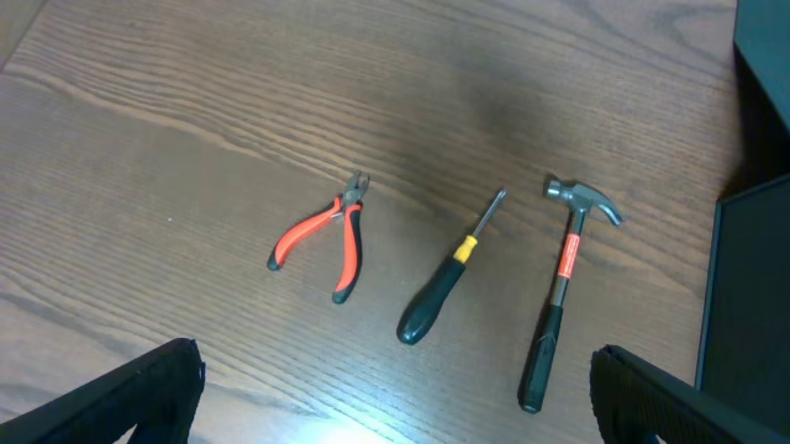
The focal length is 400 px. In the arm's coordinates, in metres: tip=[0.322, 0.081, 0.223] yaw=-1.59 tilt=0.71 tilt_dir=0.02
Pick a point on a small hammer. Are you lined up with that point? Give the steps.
Small hammer: at (583, 197)
Going straight down, the gripper lands at: (404, 338)
Gap right in the image ≈ 0.148 m
Gap up in the image ≈ 0.114 m
Image right, in the arm's axes = (cos(yaw), sin(yaw)) = (cos(-1.59), sin(-1.59)) = (-0.019, -1.000)
Image up, in the arm's axes = (-sin(yaw), cos(yaw)) = (1.000, -0.019)
Move = gap right * image right + gap up * image up = 0.148 * (-0.019, -1.000) + 0.114 * (1.000, -0.019) = (0.111, -0.150) m
Target = tip + move = (0.322, 0.081) + (0.111, -0.150) = (0.433, -0.069) m
Length of the move = sqrt(0.111^2 + (-0.150)^2) = 0.187 m
Lined up (within 0.02 m)? 0.187 >= 0.02, so no
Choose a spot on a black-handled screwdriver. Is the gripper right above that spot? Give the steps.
Black-handled screwdriver: at (421, 313)
Going straight down, the gripper lands at: (404, 338)
Gap right in the image ≈ 0.013 m
Gap up in the image ≈ 0.019 m
Image right, in the arm's axes = (cos(yaw), sin(yaw)) = (cos(-1.59), sin(-1.59)) = (-0.019, -1.000)
Image up, in the arm's axes = (-sin(yaw), cos(yaw)) = (1.000, -0.019)
Move = gap right * image right + gap up * image up = 0.013 * (-0.019, -1.000) + 0.019 * (1.000, -0.019) = (0.019, -0.013) m
Target = tip + move = (0.322, 0.081) + (0.019, -0.013) = (0.341, 0.068) m
Length of the move = sqrt(0.019^2 + (-0.013)^2) = 0.023 m
Lined up (within 0.02 m)? 0.023 >= 0.02, so no
